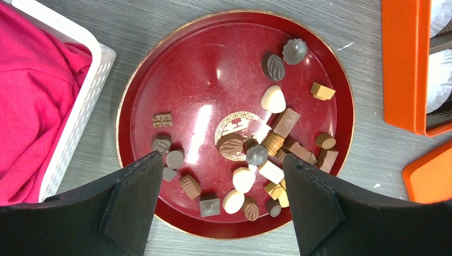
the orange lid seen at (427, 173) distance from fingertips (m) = 0.42
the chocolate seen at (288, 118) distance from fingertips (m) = 0.17
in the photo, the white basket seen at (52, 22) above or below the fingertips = above
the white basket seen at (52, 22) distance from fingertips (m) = 0.16
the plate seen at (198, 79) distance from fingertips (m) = 0.15
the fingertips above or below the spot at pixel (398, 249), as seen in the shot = above
